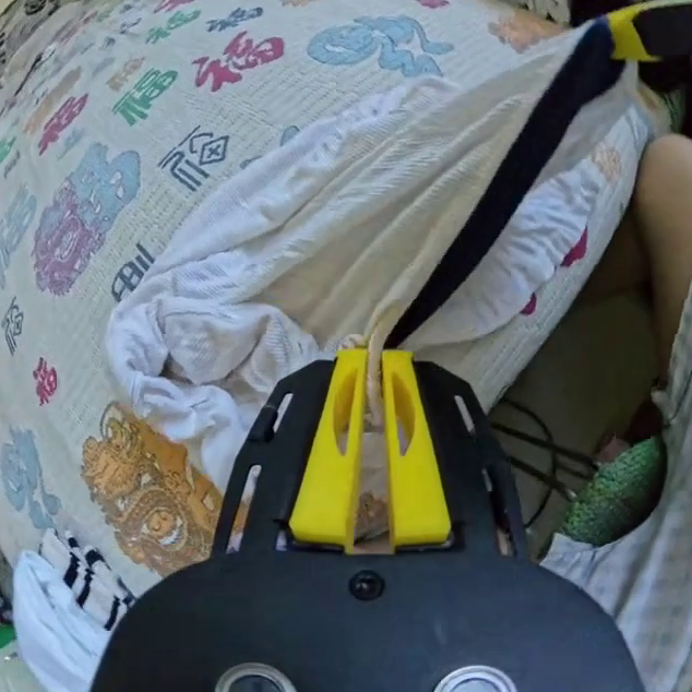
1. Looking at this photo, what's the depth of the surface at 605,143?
~24.5 cm
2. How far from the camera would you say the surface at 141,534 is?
~24.3 cm
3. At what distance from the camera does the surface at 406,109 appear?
~25.2 cm
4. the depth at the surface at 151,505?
~25.0 cm
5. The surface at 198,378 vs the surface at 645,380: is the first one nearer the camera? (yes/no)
Yes
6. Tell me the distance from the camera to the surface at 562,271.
~24.8 cm
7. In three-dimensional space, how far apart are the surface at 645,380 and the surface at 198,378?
~128.6 cm
